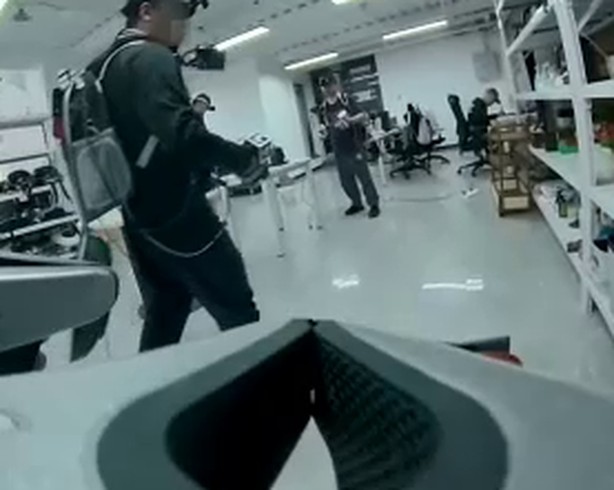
[request] How much distance separates the camera from point (561, 311)?
a: 0.8 m
b: 1.4 m
[reply] b
[request] Which has the lower depth value, point (364, 291) or point (420, 327)?
a: point (420, 327)
b: point (364, 291)
[reply] a
[request] Compute the depth of point (546, 327) in camera coordinates.
a: 0.9 m
b: 1.9 m
c: 1.3 m
d: 0.7 m
[reply] c
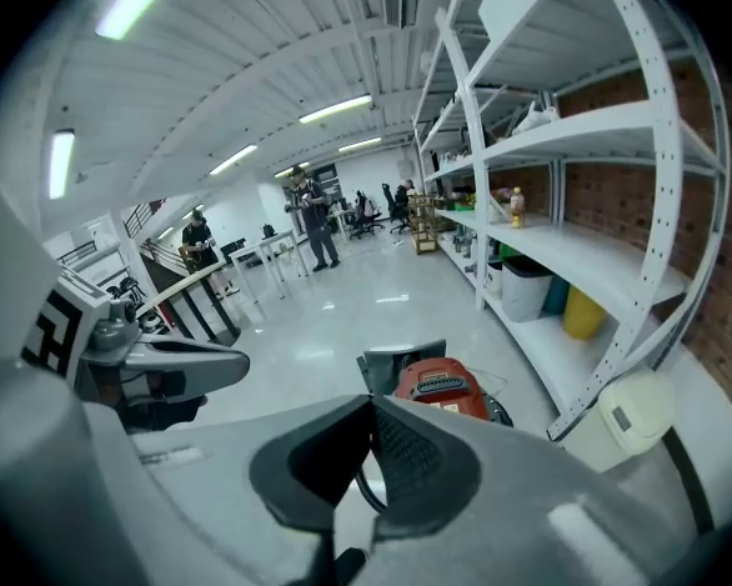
[request] How much distance separates the camera from point (364, 223)?
a: 4.6 m
b: 2.7 m
c: 1.6 m
[reply] a
[request] Which has the lower depth value, point (262, 390) or point (341, 285)?
a: point (341, 285)
b: point (262, 390)
[reply] b
[request] Compute the depth of point (336, 259) in camera coordinates.
a: 4.3 m
b: 6.1 m
c: 3.0 m
[reply] c
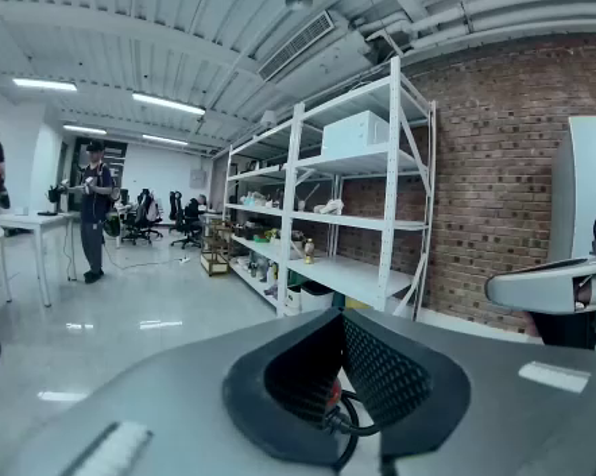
[request] How much distance separates the camera from point (468, 301)?
a: 2.1 m
b: 0.6 m
c: 4.1 m
d: 1.1 m
[reply] d
[request] Which has the lower depth value, point (252, 236) or point (291, 24)?
a: point (252, 236)
b: point (291, 24)
[reply] b
[request] Compute the depth of point (314, 143) in camera coordinates.
a: 1.4 m
b: 2.2 m
[reply] b
